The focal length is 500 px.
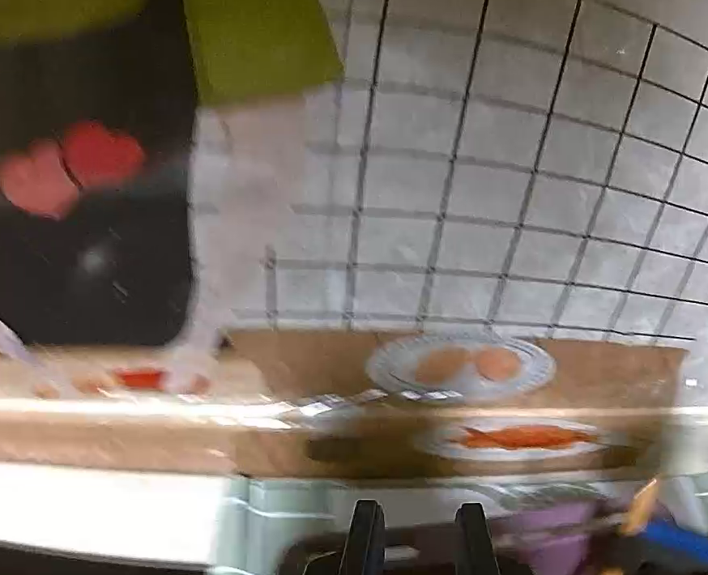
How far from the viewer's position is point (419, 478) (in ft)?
1.061

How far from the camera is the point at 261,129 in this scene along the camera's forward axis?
214 millimetres

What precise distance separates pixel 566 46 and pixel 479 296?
141 millimetres

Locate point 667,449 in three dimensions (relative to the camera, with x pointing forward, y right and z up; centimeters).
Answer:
(32.7, 25.1, -12.1)

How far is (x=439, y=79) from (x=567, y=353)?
0.611 ft

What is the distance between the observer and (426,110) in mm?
211

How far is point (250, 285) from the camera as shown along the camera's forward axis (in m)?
0.257

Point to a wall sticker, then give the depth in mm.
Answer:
[495,161], 225 mm

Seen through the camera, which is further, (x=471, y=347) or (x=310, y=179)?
(x=471, y=347)

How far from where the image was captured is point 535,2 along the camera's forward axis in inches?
7.17

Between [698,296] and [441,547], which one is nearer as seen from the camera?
[441,547]

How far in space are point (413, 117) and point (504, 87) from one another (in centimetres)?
4.3

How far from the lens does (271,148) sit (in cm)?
21.9

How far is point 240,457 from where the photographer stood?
12.18 inches

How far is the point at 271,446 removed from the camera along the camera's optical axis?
30.6cm

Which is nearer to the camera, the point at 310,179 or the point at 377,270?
the point at 310,179

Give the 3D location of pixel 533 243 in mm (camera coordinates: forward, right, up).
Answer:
(249, 92, 25)

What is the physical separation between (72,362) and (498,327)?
0.861 feet
